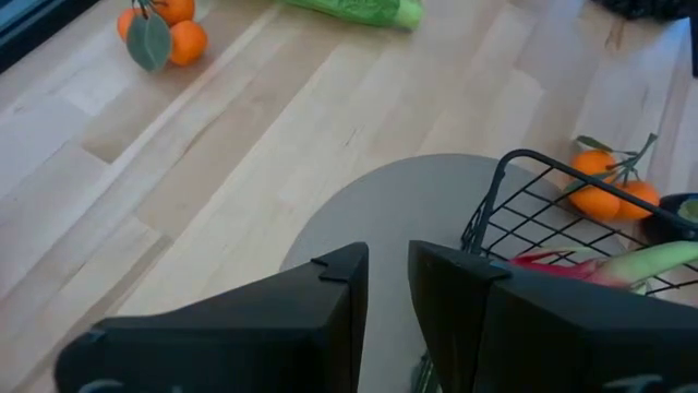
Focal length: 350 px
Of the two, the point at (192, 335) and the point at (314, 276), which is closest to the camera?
The point at (192, 335) is in front.
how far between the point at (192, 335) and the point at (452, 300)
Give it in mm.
It comes to 48 mm.
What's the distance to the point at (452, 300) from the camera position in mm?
Roughly 68 mm.
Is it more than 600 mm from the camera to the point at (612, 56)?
Nope
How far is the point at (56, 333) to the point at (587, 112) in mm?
Straight line: 564 mm.
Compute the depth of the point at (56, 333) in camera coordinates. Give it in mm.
264 mm or so.
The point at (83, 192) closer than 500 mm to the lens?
Yep
